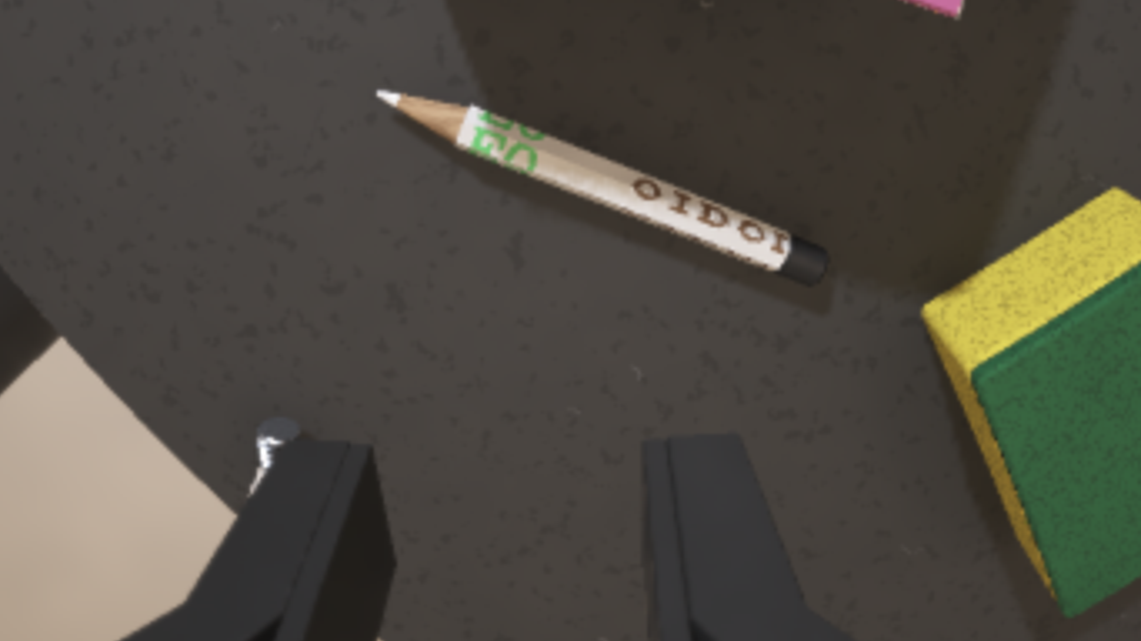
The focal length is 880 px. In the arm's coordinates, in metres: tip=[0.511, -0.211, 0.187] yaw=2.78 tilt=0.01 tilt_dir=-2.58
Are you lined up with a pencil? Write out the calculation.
Pencil: at (618, 188)
Going straight down, the gripper lands at: (548, 176)
Offset right in the picture ~ 0.015 m
Offset up in the picture ~ -0.004 m
Picture right, in the arm's axes = (cos(yaw), sin(yaw)) = (cos(2.78), sin(2.78)) = (-0.935, 0.354)
Picture up, in the arm's axes = (-sin(yaw), cos(yaw)) = (-0.354, -0.935)
Move = offset right * picture right + offset up * picture up = 0.015 * (-0.935, 0.354) + (-0.004) * (-0.354, -0.935) = (-0.013, 0.009) m
Target = tip + move = (0.511, -0.211) + (-0.013, 0.009) = (0.498, -0.202) m
Length of the move = sqrt((-0.013)**2 + 0.009**2) = 0.016 m
Lined up (within 0.02 m)? 0.016 < 0.02, so yes
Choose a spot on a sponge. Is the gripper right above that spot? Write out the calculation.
Sponge: at (1099, 395)
Going straight down, the gripper lands at: (548, 176)
Offset right in the picture ~ 0.128 m
Offset up in the picture ~ -0.049 m
Picture right, in the arm's axes = (cos(yaw), sin(yaw)) = (cos(2.78), sin(2.78)) = (-0.935, 0.354)
Picture up, in the arm's axes = (-sin(yaw), cos(yaw)) = (-0.354, -0.935)
Move = offset right * picture right + offset up * picture up = 0.128 * (-0.935, 0.354) + (-0.049) * (-0.354, -0.935) = (-0.102, 0.091) m
Target = tip + move = (0.511, -0.211) + (-0.102, 0.091) = (0.409, -0.120) m
Length of the move = sqrt((-0.102)**2 + 0.091**2) = 0.137 m
Lined up (within 0.02 m)? 0.137 >= 0.02, so no
